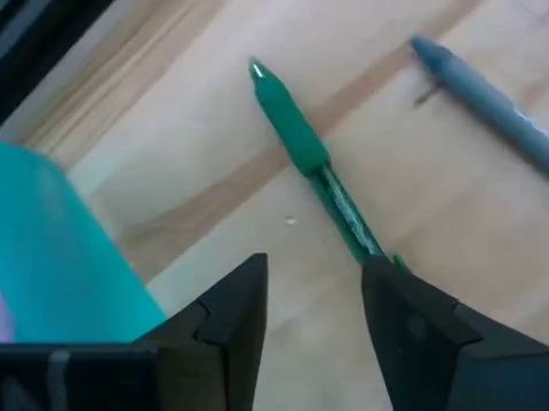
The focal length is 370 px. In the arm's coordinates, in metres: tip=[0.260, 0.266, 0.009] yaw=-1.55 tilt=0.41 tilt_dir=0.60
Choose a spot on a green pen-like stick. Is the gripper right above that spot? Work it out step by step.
Green pen-like stick: pixel (312, 154)
Where the gripper would land: (330, 261)
Gap right in the picture ≈ -0.005 m
Gap up in the picture ≈ 0.037 m
Picture right, in the arm's axes = (cos(yaw), sin(yaw)) = (cos(-1.55), sin(-1.55)) = (0.021, -1.000)
Picture up, in the arm's axes = (-sin(yaw), cos(yaw)) = (1.000, 0.021)
Move = gap right * picture right + gap up * picture up = -0.005 * (0.021, -1.000) + 0.037 * (1.000, 0.021) = (0.037, 0.006) m
Target = tip + move = (0.260, 0.266) + (0.037, 0.006) = (0.297, 0.272) m
Distance to move = sqrt(0.037^2 + 0.006^2) = 0.037 m
Lined up (within 0.02 m)? 0.037 >= 0.02, so no
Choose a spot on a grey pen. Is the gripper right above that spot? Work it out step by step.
Grey pen: pixel (538, 144)
Where the gripper would land: (330, 261)
Gap right in the picture ≈ 0.065 m
Gap up in the picture ≈ 0.039 m
Picture right, in the arm's axes = (cos(yaw), sin(yaw)) = (cos(-1.55), sin(-1.55)) = (0.021, -1.000)
Picture up, in the arm's axes = (-sin(yaw), cos(yaw)) = (1.000, 0.021)
Move = gap right * picture right + gap up * picture up = 0.065 * (0.021, -1.000) + 0.039 * (1.000, 0.021) = (0.040, -0.064) m
Target = tip + move = (0.260, 0.266) + (0.040, -0.064) = (0.300, 0.202) m
Distance to move = sqrt(0.040^2 + (-0.064)^2) = 0.075 m
Lined up (within 0.02 m)? 0.075 >= 0.02, so no
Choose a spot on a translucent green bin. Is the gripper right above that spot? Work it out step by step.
Translucent green bin: pixel (12, 251)
Where the gripper would land: (330, 261)
Gap right in the picture ≈ -0.087 m
Gap up in the picture ≈ 0.007 m
Picture right, in the arm's axes = (cos(yaw), sin(yaw)) = (cos(-1.55), sin(-1.55)) = (0.021, -1.000)
Picture up, in the arm's axes = (-sin(yaw), cos(yaw)) = (1.000, 0.021)
Move = gap right * picture right + gap up * picture up = -0.087 * (0.021, -1.000) + 0.007 * (1.000, 0.021) = (0.005, 0.087) m
Target = tip + move = (0.260, 0.266) + (0.005, 0.087) = (0.265, 0.353) m
Distance to move = sqrt(0.005^2 + 0.087^2) = 0.087 m
Lined up (within 0.02 m)? 0.087 >= 0.02, so no
